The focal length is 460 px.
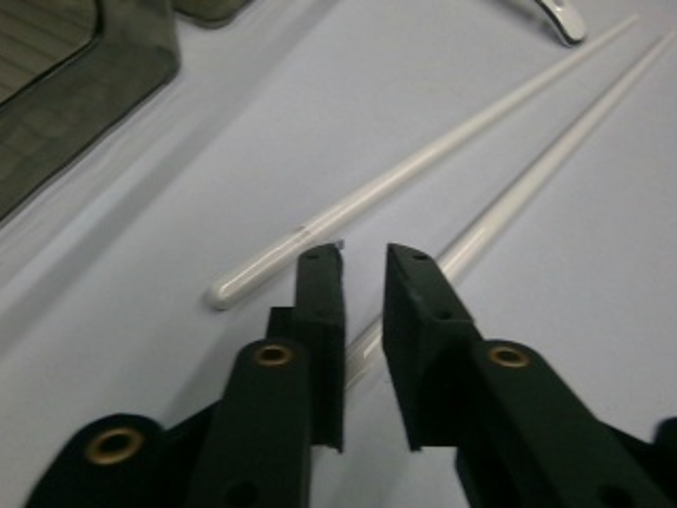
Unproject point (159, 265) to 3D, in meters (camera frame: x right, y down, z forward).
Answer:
(-0.054, 0.004, 0.137)

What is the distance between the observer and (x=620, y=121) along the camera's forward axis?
0.633ft

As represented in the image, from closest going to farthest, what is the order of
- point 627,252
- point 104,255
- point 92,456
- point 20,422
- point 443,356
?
point 92,456 → point 443,356 → point 20,422 → point 104,255 → point 627,252

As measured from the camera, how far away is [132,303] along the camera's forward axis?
5.10 inches

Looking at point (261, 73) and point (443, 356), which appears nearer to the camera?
point (443, 356)

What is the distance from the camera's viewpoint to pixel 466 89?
19.2 centimetres

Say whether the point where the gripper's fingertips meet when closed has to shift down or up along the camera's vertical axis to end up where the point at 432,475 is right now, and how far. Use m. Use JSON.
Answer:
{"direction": "down", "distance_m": 0.048}

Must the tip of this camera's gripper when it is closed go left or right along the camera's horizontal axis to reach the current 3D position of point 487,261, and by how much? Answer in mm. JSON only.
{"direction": "right", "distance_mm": 43}

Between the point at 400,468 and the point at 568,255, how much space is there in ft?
0.296

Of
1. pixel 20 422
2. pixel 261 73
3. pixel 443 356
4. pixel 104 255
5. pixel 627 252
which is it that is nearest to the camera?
pixel 443 356

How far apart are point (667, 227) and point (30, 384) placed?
0.208m

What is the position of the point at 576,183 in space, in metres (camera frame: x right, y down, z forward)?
(0.088, -0.026, 0.172)

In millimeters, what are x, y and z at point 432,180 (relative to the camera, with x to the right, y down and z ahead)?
(33, -26, 165)

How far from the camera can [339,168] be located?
0.163m

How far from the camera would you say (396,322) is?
3.59 inches

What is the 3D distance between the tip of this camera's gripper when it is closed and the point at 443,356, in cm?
4.0

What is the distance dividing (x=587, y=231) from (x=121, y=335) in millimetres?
154

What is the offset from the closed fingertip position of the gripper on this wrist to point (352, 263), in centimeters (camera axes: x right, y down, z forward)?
(-0.1, -0.5, 3.1)

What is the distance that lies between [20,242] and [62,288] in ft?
0.073

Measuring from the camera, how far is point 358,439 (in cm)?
11.8

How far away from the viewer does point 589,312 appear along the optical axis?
0.145 metres

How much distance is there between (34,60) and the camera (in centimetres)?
17.0

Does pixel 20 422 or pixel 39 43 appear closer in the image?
pixel 20 422

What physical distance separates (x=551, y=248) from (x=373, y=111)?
82mm

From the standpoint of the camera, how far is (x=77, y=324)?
12.5 cm

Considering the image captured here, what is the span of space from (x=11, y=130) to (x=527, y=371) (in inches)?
5.51

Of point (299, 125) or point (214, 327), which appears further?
point (299, 125)
